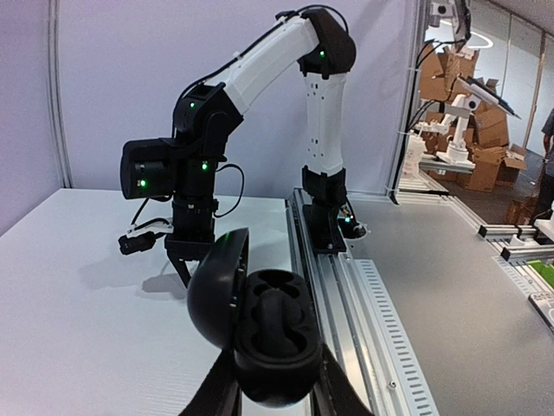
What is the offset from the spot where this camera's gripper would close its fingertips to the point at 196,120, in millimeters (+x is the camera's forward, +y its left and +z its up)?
(236, 92, 149)

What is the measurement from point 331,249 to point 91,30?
2.806ft

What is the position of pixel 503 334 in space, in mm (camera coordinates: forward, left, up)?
(364, -393, -226)

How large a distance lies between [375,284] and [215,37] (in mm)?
679

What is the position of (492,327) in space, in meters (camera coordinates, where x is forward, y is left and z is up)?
(0.383, -0.381, -0.216)

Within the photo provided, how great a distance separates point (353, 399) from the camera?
60mm

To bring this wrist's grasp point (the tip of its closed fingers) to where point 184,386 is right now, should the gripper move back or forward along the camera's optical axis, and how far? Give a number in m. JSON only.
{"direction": "forward", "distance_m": 0.206}

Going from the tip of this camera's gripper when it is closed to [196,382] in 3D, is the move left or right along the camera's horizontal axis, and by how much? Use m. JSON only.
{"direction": "left", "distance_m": 0.097}

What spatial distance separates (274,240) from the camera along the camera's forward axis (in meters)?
0.614

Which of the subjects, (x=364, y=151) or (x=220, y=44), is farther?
(x=364, y=151)

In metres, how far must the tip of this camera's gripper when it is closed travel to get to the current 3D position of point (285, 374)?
0.033

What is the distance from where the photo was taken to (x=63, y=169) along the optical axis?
0.779 metres

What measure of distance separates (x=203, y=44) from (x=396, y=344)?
30.32 inches

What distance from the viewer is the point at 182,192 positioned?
366 mm

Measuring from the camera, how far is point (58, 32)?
23.78 inches

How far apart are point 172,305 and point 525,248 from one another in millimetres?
844

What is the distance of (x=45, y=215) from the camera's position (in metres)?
0.611

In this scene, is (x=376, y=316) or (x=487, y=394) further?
(x=376, y=316)

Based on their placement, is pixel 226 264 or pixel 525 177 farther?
pixel 525 177

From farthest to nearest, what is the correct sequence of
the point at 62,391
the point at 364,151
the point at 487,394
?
the point at 364,151, the point at 487,394, the point at 62,391

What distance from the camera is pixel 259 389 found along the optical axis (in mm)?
63

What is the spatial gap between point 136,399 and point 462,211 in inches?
37.58

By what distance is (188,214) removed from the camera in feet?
1.234

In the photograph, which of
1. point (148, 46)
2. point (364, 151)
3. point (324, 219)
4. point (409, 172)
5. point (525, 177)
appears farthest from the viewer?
point (525, 177)

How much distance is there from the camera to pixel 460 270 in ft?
1.746

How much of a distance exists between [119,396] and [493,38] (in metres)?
5.229

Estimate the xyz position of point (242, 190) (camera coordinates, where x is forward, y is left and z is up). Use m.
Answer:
(0.826, 0.090, 0.036)
